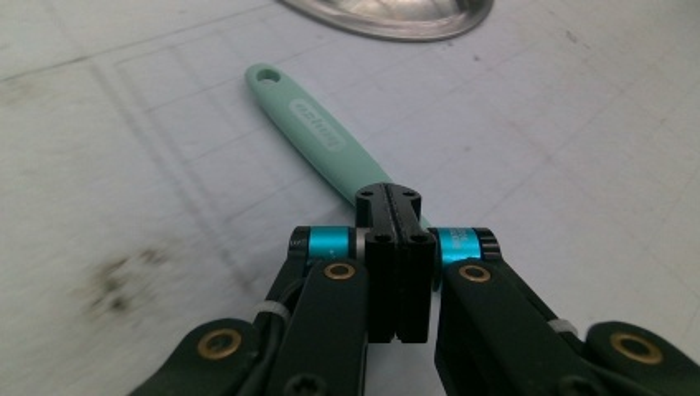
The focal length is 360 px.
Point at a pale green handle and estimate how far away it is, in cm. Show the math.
Location: (327, 144)
Opposite edges: (295, 148), (329, 114)
Span in the image = √((329 - 295)² + (148 - 114)²) = 48 px
True span ≈ 1.7 cm
Distance from the camera = focal length × true span / span in the image = 360 × 1.7 / 48 = 12.8 cm
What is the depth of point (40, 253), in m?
0.089
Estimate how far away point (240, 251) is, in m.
0.101
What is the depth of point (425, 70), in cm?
15.8
